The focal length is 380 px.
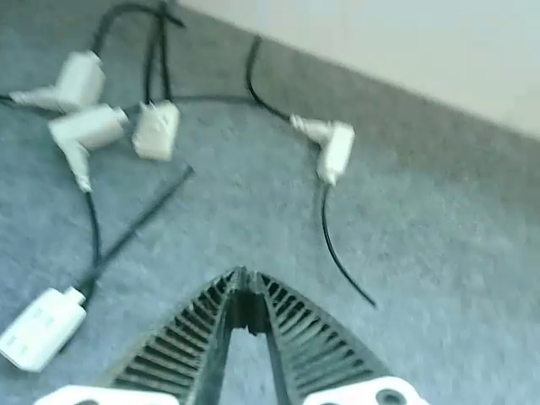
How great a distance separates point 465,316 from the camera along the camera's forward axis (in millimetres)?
348

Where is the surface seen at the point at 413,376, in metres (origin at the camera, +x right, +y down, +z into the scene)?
(0.111, 0.146, 0.321)

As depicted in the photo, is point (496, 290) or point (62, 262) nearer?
point (62, 262)

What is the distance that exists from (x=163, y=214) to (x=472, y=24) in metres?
0.332

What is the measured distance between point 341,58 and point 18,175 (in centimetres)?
33.8

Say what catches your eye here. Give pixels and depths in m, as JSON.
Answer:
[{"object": "outlet socket", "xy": [38, 327], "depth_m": 0.268}]

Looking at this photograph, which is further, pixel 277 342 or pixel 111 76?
pixel 111 76

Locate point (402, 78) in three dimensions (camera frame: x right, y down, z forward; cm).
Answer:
(13.8, -14.1, 43.6)

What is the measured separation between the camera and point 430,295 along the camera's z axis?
34.9 cm

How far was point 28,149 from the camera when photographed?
318mm

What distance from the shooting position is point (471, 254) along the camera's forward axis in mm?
372

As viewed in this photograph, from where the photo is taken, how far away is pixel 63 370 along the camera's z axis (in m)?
0.269

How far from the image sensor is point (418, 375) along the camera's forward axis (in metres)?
0.322

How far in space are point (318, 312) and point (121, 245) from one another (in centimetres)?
24.7

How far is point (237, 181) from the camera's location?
348 mm

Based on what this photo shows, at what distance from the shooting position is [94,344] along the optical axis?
10.99 inches

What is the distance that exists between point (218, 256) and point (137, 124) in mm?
144

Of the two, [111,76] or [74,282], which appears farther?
[111,76]
